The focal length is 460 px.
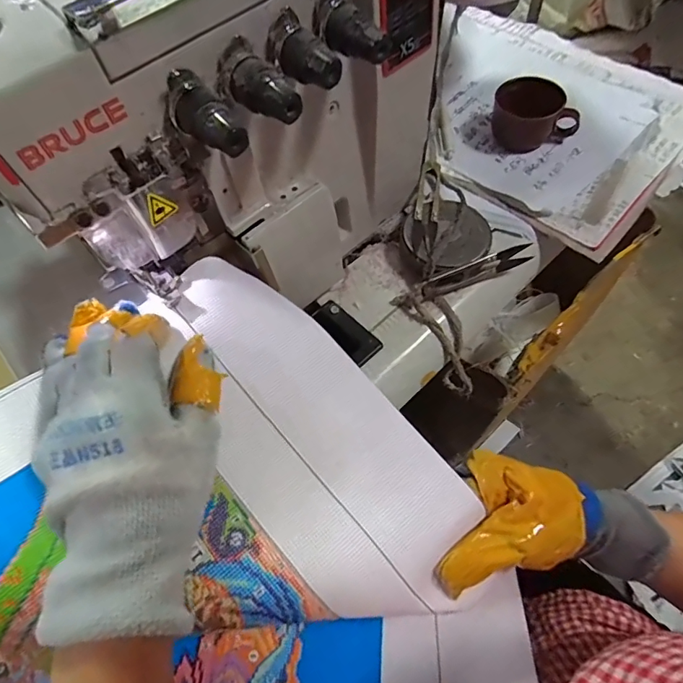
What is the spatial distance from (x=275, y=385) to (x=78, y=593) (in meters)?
0.132

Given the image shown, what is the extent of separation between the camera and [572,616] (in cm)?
39.5

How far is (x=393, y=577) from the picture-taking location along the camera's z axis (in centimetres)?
24.7

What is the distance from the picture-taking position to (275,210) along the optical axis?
30.2cm

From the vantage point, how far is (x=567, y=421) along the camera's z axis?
1086mm

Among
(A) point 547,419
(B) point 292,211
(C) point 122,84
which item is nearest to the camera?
(C) point 122,84

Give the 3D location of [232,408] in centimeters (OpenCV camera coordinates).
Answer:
(-6.3, 3.8, 26.3)

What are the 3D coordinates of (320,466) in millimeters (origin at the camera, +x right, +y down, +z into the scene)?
(-12, 71, 261)

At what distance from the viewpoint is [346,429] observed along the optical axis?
0.269 meters

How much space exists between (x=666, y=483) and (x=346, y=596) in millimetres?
1039

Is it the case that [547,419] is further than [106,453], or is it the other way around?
[547,419]

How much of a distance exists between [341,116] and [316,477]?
238mm

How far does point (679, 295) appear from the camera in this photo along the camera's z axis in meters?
1.219

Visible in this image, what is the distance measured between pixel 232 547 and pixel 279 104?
226 mm

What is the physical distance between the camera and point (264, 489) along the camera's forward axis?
10.00 inches

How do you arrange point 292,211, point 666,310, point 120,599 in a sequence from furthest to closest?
point 666,310 → point 292,211 → point 120,599

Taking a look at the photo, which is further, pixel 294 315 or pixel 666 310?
pixel 666 310

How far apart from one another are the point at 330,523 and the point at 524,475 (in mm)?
116

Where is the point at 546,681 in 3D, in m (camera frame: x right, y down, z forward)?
(0.133, 0.220, 0.296)

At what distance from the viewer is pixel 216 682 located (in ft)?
0.954

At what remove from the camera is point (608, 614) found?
0.390 meters

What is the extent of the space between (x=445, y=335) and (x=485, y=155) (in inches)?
8.41

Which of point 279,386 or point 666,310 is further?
point 666,310
